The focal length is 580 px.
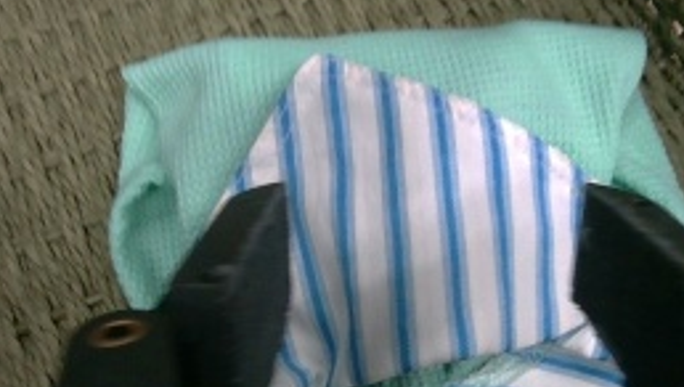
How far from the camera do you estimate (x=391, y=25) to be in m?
0.21

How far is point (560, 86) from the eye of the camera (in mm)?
168

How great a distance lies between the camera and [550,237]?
5.82 inches

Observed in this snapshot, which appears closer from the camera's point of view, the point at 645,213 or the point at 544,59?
the point at 645,213

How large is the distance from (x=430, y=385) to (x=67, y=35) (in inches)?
6.70

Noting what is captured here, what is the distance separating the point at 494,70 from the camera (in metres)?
0.16

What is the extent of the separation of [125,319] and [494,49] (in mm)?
133

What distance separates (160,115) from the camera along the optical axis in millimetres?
179

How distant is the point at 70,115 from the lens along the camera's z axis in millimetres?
198

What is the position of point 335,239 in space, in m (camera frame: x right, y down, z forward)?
(-0.001, 0.012, 0.150)

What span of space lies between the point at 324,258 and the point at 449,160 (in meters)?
0.04

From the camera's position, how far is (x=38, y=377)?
17.2 cm

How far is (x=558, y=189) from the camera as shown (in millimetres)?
149

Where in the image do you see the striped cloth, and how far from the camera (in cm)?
[420,139], 14.9 cm

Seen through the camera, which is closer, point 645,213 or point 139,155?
point 645,213

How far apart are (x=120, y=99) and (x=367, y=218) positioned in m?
0.10

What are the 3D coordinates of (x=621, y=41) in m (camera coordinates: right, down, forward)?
(0.089, -0.048, 0.175)

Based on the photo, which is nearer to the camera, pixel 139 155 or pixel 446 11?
pixel 139 155
